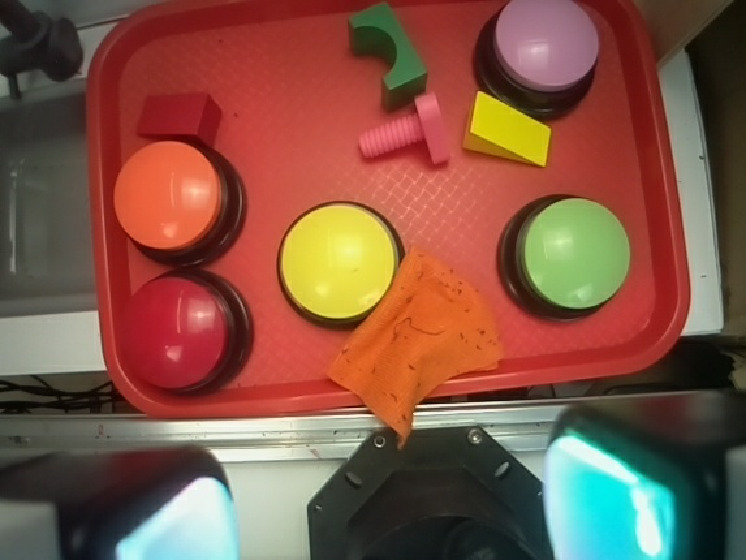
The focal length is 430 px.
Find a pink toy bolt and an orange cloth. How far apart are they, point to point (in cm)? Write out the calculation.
Pink toy bolt: at (405, 133), depth ~ 28.6 cm
Orange cloth: at (417, 343), depth ~ 26.6 cm
Offset in the image plane ~ 14.0 cm
Depth offset = 28.6 - 26.6 = 2.0 cm
Distance = sqrt(offset in the image plane**2 + depth offset**2) = sqrt(14.0**2 + 2.0**2) = 14.1 cm
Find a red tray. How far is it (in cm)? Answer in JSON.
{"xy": [287, 143], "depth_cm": 30.6}
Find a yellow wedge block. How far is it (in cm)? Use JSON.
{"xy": [504, 133], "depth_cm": 28.9}
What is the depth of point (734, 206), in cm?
30.5
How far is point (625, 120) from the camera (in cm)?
31.4
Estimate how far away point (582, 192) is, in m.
0.308
